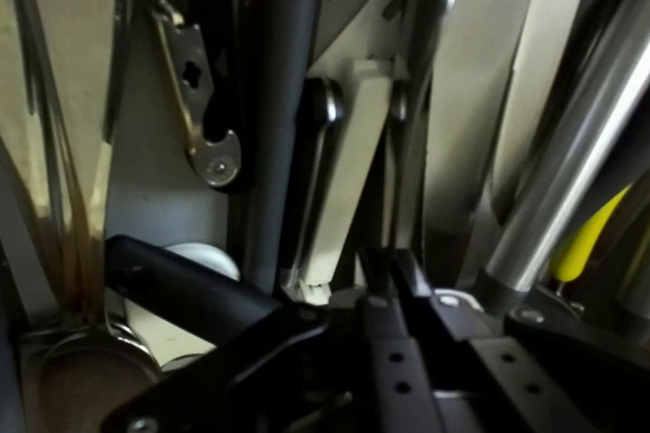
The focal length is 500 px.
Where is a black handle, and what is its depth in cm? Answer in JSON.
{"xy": [204, 302], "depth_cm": 18.7}
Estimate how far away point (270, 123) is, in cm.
16.5
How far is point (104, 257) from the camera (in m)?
0.17
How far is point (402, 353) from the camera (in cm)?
9.9
